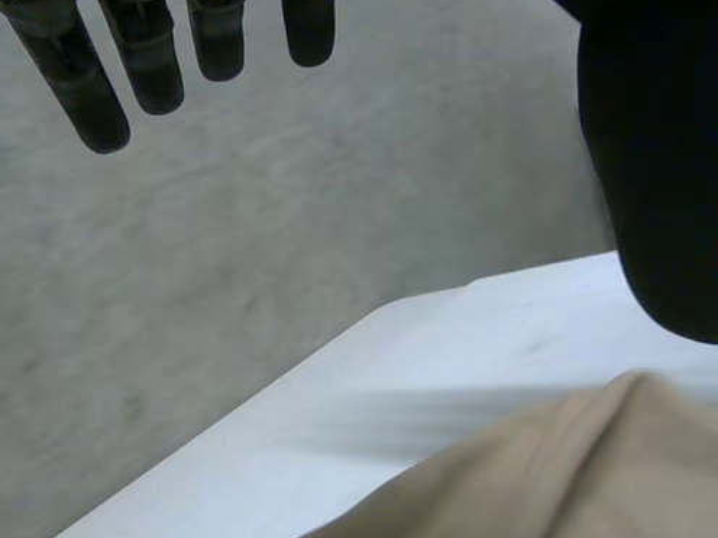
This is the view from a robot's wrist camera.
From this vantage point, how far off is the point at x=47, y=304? 594 millimeters
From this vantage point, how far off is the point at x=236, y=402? 727 millimeters
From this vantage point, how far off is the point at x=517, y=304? 637 millimeters
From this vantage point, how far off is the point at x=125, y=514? 530 millimeters
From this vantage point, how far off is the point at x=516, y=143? 1330 millimeters
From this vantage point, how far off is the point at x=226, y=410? 715 millimeters
